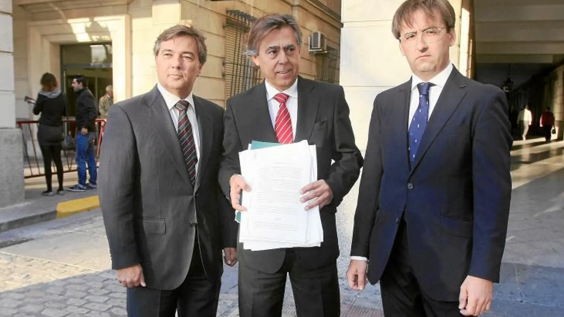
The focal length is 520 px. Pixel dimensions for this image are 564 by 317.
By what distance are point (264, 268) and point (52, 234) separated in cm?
530

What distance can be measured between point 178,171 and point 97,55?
11983 mm

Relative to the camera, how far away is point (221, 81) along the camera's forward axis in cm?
1341

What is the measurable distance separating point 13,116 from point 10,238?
91.6 inches

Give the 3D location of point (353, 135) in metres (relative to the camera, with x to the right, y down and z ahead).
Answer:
(0.36, -0.12, 2.65)

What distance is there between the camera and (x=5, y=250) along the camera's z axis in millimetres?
6078

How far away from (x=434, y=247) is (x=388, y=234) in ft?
0.71

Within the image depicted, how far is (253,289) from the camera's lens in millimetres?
2552

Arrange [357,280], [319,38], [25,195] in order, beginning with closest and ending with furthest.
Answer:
1. [357,280]
2. [25,195]
3. [319,38]

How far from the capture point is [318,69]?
20.2 m

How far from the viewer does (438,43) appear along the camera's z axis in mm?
2257

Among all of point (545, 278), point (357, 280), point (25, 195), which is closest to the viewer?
point (357, 280)

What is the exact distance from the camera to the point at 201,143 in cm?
265

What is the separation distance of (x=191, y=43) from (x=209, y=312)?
4.55 feet

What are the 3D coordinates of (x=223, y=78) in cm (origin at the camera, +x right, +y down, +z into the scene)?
(-150, -204, 1350)

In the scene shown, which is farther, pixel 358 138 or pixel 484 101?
pixel 358 138

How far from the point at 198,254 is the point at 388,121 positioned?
116 cm

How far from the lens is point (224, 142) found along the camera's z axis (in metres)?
2.66

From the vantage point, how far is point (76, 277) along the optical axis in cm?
519

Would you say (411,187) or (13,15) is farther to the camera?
(13,15)

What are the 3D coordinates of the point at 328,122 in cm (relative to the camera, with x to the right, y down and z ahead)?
(22, -17, 253)

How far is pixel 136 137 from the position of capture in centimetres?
255

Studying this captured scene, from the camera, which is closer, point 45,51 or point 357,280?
point 357,280
